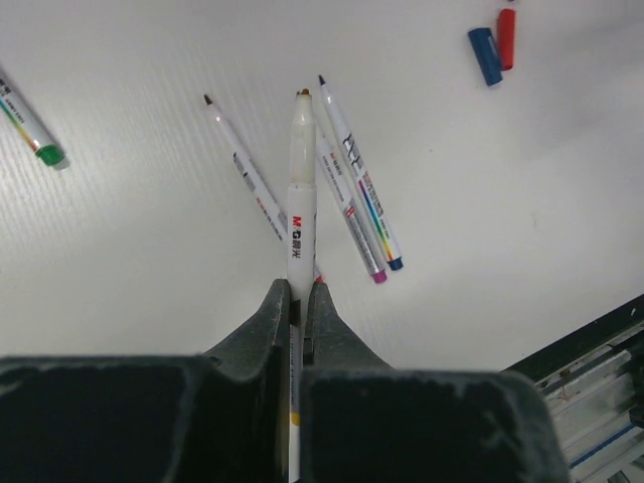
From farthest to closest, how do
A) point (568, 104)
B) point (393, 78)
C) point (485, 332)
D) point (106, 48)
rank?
point (568, 104), point (485, 332), point (393, 78), point (106, 48)

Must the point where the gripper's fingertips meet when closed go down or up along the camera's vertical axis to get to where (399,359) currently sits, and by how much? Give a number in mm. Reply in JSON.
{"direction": "down", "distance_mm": 61}

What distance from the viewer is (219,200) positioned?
0.24 meters

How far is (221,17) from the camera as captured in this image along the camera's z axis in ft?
0.78

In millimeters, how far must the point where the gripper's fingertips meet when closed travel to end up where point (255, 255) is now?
102

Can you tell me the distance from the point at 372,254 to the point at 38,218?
0.632 feet

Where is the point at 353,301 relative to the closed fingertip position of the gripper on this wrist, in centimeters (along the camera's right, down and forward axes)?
(2.0, 1.9, 11.1)

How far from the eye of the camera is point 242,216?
0.24 m

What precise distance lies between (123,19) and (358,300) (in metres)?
0.22

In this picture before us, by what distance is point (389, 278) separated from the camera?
26.8 cm

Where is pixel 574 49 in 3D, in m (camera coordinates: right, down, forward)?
(0.203, -0.156, 0.313)

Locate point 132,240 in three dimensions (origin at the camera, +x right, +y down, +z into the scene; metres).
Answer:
(-0.107, -0.002, 0.223)

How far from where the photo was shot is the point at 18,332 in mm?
207

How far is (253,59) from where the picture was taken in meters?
0.24

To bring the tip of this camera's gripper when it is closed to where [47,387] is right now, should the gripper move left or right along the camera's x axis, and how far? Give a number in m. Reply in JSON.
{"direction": "left", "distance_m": 0.024}

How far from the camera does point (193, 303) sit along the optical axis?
0.23 m

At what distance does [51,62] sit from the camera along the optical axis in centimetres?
21.1

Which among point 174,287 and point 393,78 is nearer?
point 174,287

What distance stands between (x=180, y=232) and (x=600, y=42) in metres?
0.36

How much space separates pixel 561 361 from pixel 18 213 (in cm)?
38.9

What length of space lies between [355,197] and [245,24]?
0.416 ft

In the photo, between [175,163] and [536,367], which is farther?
[536,367]

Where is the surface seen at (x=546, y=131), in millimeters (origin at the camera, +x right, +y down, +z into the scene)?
(177, -88, 305)

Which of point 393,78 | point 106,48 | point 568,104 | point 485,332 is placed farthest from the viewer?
point 568,104

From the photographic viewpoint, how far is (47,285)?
0.21 meters

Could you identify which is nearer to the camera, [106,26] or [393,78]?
[106,26]

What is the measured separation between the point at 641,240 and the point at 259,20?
0.35 meters
